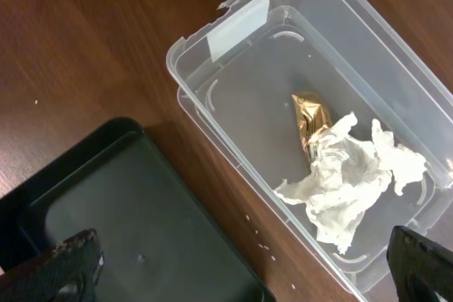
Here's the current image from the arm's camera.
Current distance from fingertips to the gold wrapper?
Answer:
0.259 m.
